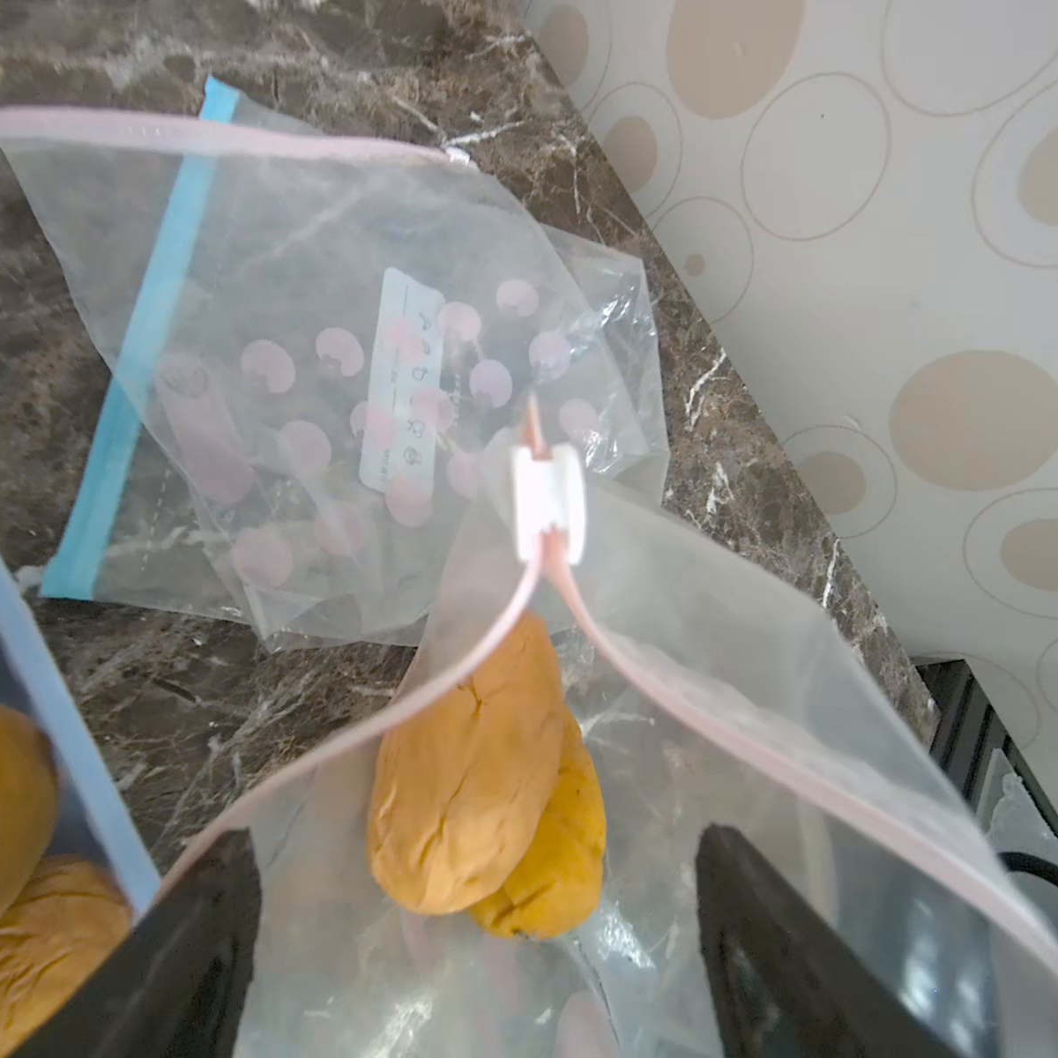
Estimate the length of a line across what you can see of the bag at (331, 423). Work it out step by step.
Actual span: about 25.9 cm
Edge pixels: (320, 138), (340, 639)
Span in pixels = sqrt((340 - 320)^2 + (639 - 138)^2) = 501 px
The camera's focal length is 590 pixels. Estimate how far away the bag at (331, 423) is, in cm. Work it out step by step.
Depth = focal length * actual span / span in pixels = 590 * 25.9 / 501 = 30.5 cm
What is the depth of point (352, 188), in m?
0.332
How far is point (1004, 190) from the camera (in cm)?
38.9
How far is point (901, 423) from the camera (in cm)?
48.2
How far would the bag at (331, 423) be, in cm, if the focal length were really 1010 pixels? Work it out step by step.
Depth = focal length * actual span / span in pixels = 1010 * 25.9 / 501 = 52.2 cm
